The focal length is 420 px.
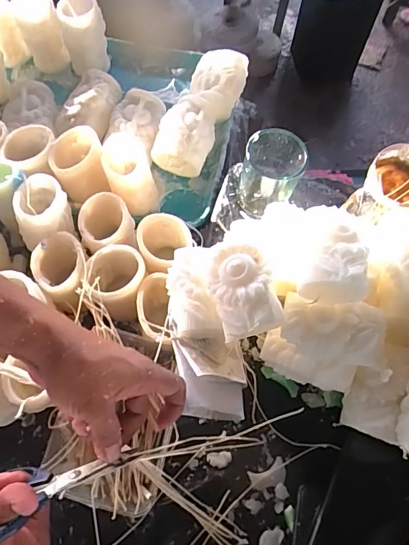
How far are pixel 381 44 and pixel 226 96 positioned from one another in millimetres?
1690

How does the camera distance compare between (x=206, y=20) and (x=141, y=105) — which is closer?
(x=141, y=105)

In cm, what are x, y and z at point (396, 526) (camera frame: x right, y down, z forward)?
(19.5, 25.8, 42.5)

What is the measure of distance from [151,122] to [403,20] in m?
1.97

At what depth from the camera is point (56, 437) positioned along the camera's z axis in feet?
1.36

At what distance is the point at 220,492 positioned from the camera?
423 mm

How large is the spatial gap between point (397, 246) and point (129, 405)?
0.30 meters

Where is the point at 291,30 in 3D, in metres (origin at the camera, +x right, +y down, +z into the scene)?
(0.391, -1.084, 1.872)

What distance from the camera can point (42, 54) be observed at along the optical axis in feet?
2.23

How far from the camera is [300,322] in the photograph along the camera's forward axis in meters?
0.40

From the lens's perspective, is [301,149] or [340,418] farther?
[301,149]

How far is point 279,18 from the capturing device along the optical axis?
1.84 meters

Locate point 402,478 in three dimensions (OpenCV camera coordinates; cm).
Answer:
(21.5, 22.3, 45.3)

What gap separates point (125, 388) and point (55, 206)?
251 mm

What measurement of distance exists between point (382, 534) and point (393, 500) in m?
0.04

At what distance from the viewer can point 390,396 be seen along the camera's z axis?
0.42 metres

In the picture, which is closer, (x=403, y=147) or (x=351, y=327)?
(x=351, y=327)

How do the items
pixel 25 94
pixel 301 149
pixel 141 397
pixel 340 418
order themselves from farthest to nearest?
pixel 25 94
pixel 301 149
pixel 340 418
pixel 141 397

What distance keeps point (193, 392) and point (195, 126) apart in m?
0.38

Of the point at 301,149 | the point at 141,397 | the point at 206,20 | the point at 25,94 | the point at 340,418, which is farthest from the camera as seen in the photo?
the point at 206,20

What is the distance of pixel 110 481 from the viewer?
40.3 centimetres

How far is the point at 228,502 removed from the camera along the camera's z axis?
421mm

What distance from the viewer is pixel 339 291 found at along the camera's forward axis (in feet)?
1.28
